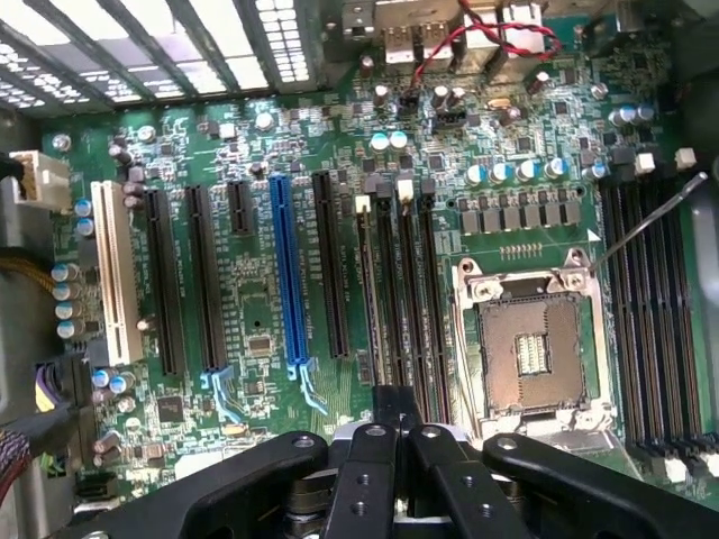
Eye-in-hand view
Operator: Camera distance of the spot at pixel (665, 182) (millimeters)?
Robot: 218
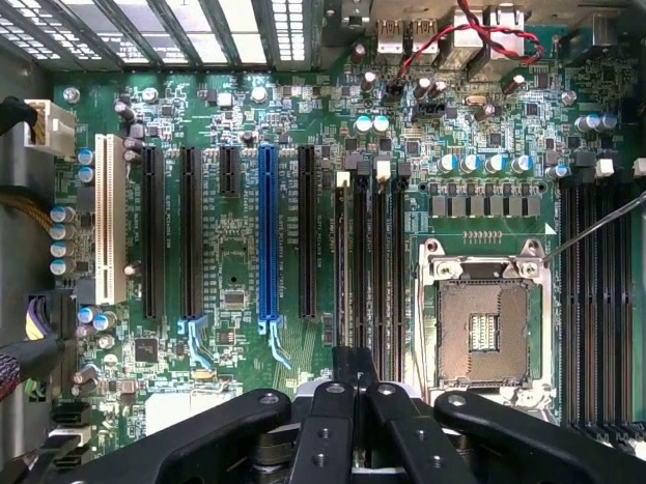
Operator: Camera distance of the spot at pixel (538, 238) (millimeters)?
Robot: 225
